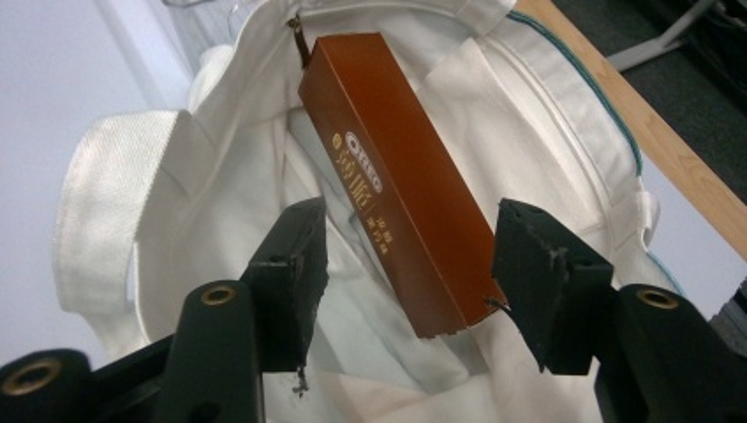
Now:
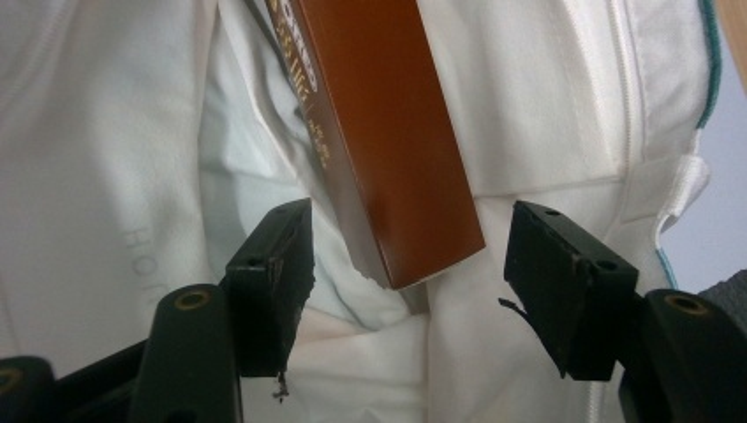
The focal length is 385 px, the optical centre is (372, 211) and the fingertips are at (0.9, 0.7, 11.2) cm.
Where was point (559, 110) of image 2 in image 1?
[543, 187]
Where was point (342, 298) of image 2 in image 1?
[411, 372]
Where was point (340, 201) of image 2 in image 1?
[398, 276]
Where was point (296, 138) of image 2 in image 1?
[355, 241]
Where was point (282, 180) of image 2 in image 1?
[347, 273]
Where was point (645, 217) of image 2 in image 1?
[630, 237]
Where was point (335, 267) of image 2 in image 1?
[399, 341]
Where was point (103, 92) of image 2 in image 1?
[224, 212]
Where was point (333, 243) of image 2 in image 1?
[394, 321]
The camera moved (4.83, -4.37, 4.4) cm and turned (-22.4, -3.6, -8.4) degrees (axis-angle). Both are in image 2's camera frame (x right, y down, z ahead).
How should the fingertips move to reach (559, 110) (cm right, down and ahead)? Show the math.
Same point in image 1: (543, 187)
Lens distortion: small
Without the rotation = (543, 187) rotated by (22.4, 3.6, 8.4) degrees = (605, 53)
Shift in y = 53 - 110 = -57 px
Pixels from centre = 53 - 211 = -158 px
Depth = (focal length * move down - pixels from centre * move ahead) / shift = (385 * (-4.37) - (-158) * 4.4) / (-57) = (-1682.45 - (-695.2)) / (-57) = -987.25 / (-57) = 17.3 cm
Right of the camera = (x - centre x) * depth / focal length = (559 - 372) * 17.3 / 385 = 8.4 cm
Down from the camera = (y - centre y) * depth / focal length = (110 - 211) * 17.3 / 385 = -4.5 cm
From the fingertips = (right, down, depth) - fingertips = (8.4, -4.5, 17.3) - (0.9, 0.7, 11.2) = (7.5, -5.2, 6.1) cm
If I closed now, would that point be between the fingertips? no
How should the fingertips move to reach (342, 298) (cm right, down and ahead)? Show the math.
Same point in image 1: (411, 372)
Lens distortion: small
Without the rotation = (411, 372) rotated by (22.4, 3.6, 8.4) degrees = (420, 219)
Shift in y = 219 - 298 = -79 px
Pixels from centre = 219 - 211 = 8 px
Depth = (focal length * move down - pixels from centre * move ahead) / shift = (385 * (-4.37) - 8 * 4.4) / (-79) = (-1682.45 - 35.2) / (-79) = -1717.65 / (-79) = 21.7 cm
Right of the camera = (x - centre x) * depth / focal length = (342 - 372) * 21.7 / 385 = -1.7 cm
Down from the camera = (y - centre y) * depth / focal length = (298 - 211) * 21.7 / 385 = 4.9 cm
From the fingertips = (right, down, depth) - fingertips = (-1.7, 4.9, 21.7) - (0.9, 0.7, 11.2) = (-2.6, 4.2, 10.5) cm
If I closed now, would that point be between the fingertips? no
